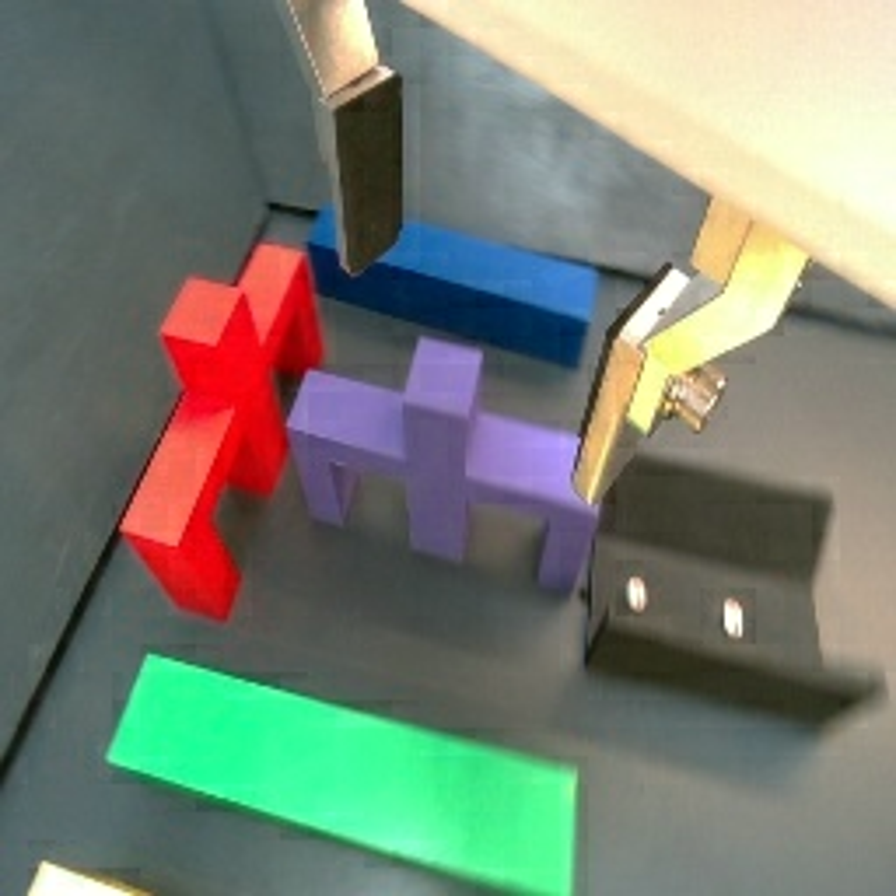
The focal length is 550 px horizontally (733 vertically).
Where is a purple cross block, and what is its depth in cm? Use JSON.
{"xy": [449, 456], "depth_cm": 25.4}
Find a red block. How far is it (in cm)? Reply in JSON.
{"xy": [222, 344], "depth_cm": 25.8}
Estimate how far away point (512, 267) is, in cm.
36.7
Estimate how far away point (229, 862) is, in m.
0.249
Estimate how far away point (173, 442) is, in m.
0.270
